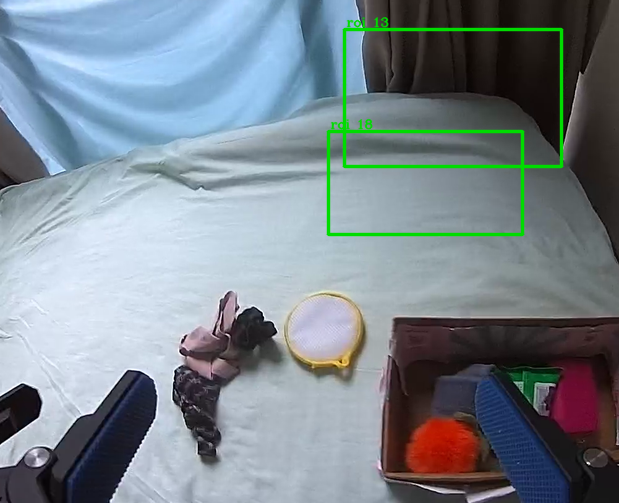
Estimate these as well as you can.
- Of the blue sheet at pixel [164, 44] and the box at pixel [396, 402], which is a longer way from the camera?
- The blue sheet.
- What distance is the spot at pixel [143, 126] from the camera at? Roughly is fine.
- 100 cm.
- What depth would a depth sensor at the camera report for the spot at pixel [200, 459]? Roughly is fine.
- 40 cm.
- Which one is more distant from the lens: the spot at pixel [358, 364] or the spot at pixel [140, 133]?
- The spot at pixel [140, 133].
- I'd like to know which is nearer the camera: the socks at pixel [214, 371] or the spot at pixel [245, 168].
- The socks at pixel [214, 371].
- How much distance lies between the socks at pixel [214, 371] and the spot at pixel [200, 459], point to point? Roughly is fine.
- 12 cm.
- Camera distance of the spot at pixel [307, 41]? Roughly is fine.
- 86 cm.
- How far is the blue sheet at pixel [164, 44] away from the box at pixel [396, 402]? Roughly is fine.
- 96 cm.
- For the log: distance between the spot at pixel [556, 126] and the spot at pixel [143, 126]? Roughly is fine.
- 112 cm.
